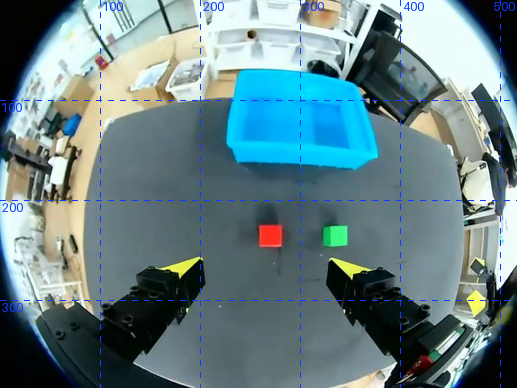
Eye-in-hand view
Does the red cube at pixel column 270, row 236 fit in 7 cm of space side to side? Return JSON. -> {"answer": true}
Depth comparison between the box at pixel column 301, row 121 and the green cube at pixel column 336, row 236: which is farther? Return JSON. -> {"answer": "box"}
